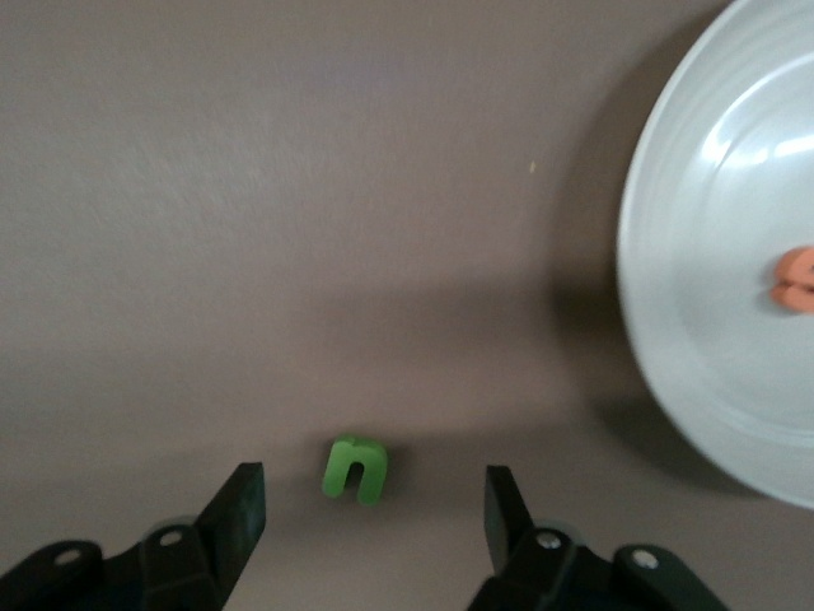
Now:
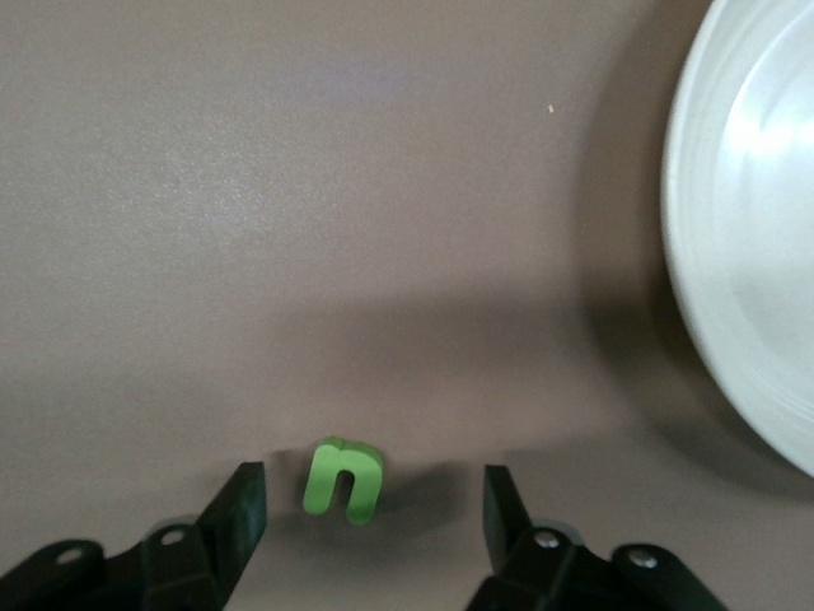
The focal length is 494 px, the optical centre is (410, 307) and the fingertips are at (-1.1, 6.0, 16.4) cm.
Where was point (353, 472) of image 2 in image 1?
[363, 463]
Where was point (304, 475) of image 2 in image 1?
[322, 464]
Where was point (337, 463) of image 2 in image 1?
[350, 457]
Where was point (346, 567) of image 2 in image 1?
[354, 539]
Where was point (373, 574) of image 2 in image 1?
[377, 546]
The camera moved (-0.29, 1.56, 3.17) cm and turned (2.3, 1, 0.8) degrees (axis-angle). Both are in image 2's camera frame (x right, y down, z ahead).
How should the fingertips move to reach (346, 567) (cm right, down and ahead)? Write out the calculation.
Same point in image 1: (354, 539)
Lens distortion: small
Without the rotation = (354, 539) rotated by (-2.3, -1, -0.8) degrees = (347, 565)
Parallax in y = 565 - 567 = -2 px, too small to triangulate
Estimated depth: about 16.8 cm
Right of the camera = (x - centre x) * depth / focal length = (346 - 410) * 16.8 / 494 = -2.2 cm
Down from the camera = (y - centre y) * depth / focal length = (567 - 307) * 16.8 / 494 = 8.8 cm
Offset = (right, down, depth) - fingertips = (-2.2, 8.8, 16.8) - (-1.1, 6.0, 16.4) = (-1.1, 2.8, 0.4) cm
Between the fingers? no
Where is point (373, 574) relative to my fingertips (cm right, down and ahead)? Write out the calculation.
Same point in image 1: (377, 546)
Lens distortion: small
Without the rotation = (377, 546) rotated by (-2.3, -1, -0.8) degrees = (371, 572)
Parallax in x = 371 - 373 = -2 px, too small to triangulate
Estimated depth: about 16.8 cm
Right of the camera = (x - centre x) * depth / focal length = (373 - 410) * 16.8 / 494 = -1.3 cm
Down from the camera = (y - centre y) * depth / focal length = (574 - 307) * 16.8 / 494 = 9.1 cm
Offset = (right, down, depth) - fingertips = (-1.3, 9.1, 16.8) - (-1.1, 6.0, 16.4) = (-0.2, 3.1, 0.4) cm
Between the fingers? no
